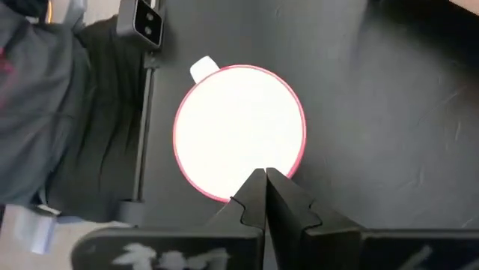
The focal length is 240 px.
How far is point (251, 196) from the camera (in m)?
0.075
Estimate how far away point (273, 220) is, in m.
0.086
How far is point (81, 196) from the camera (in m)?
0.499
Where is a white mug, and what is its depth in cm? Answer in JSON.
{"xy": [240, 124], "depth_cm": 14.7}
